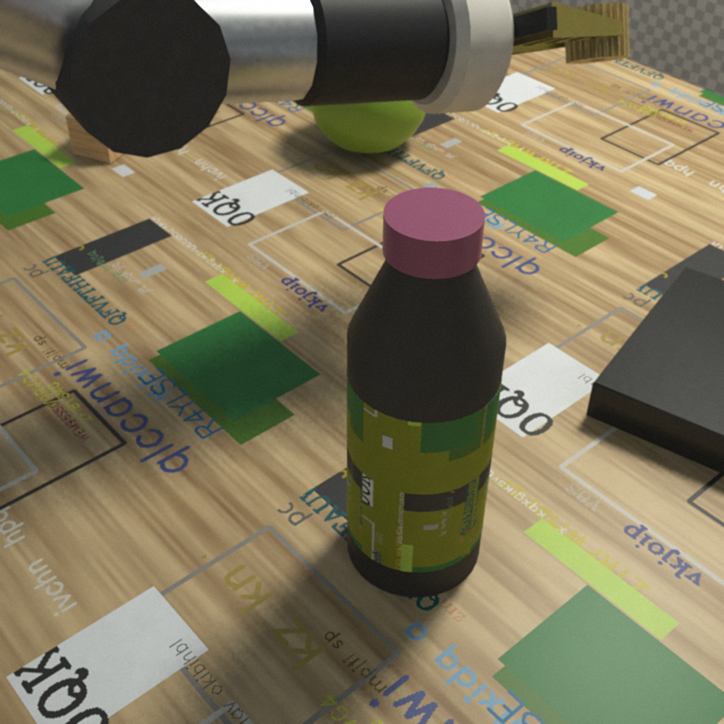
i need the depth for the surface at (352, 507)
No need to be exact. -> Somewhere near 36 centimetres.
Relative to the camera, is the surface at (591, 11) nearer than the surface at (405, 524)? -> No
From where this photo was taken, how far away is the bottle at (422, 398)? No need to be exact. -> Around 30 centimetres.
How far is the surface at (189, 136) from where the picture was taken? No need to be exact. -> Around 37 centimetres.
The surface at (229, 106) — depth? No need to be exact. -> It's about 68 centimetres away.
